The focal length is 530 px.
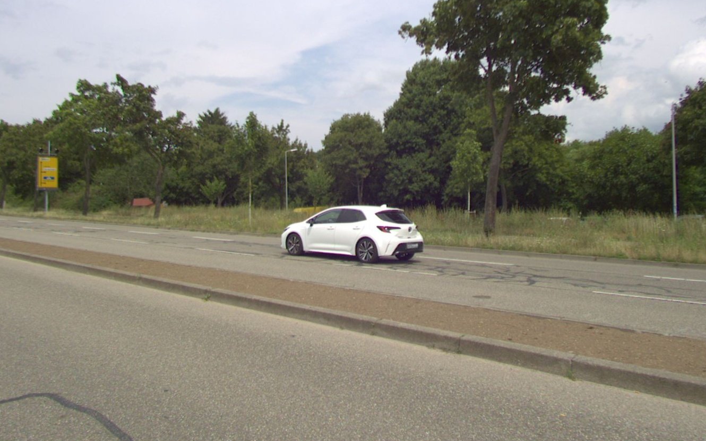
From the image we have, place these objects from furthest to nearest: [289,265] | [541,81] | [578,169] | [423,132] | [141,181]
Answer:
[141,181]
[423,132]
[578,169]
[541,81]
[289,265]

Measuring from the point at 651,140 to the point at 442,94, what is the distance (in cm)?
1630

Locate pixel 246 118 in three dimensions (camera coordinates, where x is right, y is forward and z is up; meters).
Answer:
(-5.76, 28.23, 5.39)

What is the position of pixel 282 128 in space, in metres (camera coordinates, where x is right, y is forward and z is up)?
(-7.89, 58.23, 10.02)

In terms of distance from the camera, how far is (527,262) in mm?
13935

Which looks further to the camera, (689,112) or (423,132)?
(423,132)

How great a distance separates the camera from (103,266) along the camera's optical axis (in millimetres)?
9762

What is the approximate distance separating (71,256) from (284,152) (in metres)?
42.8

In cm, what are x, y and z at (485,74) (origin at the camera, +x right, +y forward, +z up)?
(514, 2043, 553)

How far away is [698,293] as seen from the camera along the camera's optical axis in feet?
28.7

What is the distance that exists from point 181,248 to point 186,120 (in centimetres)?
2111

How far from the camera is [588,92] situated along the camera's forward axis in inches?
754

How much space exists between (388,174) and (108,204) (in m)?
30.5

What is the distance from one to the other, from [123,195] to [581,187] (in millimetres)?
48434

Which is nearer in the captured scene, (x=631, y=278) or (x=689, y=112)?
(x=631, y=278)

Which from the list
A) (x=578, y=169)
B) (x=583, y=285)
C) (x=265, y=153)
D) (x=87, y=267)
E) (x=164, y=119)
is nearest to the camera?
(x=583, y=285)

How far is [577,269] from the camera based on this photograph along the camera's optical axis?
494 inches

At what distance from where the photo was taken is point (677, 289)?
915 centimetres

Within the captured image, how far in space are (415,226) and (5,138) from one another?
51.8 m

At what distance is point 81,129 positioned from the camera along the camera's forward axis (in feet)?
129

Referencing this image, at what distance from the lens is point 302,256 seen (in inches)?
570

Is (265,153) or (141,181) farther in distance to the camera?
(141,181)

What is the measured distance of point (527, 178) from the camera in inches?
1594
